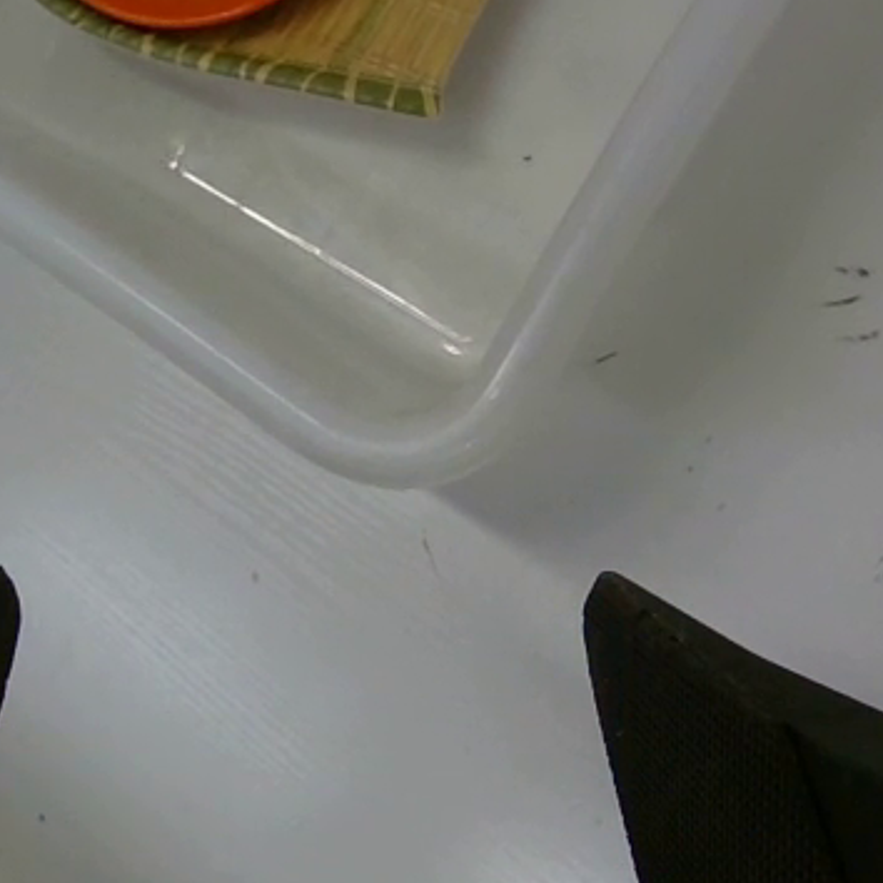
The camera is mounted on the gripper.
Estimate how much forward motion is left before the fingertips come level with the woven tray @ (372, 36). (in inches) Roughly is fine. 10 inches.
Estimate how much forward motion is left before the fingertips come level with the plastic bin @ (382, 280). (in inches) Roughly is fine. 9 inches.
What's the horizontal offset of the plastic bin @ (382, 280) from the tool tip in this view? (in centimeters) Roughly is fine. Right by 2 centimeters.
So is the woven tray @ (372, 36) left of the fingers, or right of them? Right.
